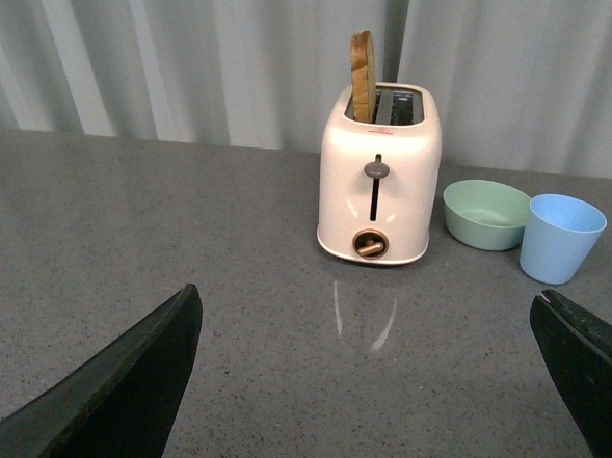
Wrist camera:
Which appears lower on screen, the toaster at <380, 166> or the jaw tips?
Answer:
the jaw tips
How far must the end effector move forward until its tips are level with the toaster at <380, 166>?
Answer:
28.4 centimetres
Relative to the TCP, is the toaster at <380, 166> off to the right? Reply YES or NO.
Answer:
YES
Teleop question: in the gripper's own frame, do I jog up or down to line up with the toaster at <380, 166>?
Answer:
down
